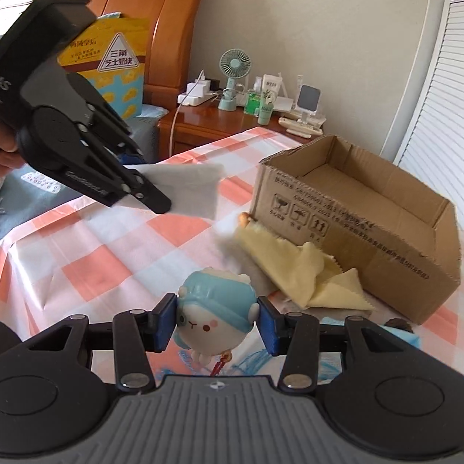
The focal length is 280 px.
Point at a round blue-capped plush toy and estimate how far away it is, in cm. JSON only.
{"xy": [213, 316], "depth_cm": 12.4}
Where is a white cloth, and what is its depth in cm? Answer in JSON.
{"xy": [189, 190], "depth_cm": 21.7}
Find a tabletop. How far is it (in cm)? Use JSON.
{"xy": [123, 250], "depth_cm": 28.1}
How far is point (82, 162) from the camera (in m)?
0.145
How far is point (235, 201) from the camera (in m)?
0.371
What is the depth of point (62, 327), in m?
0.076
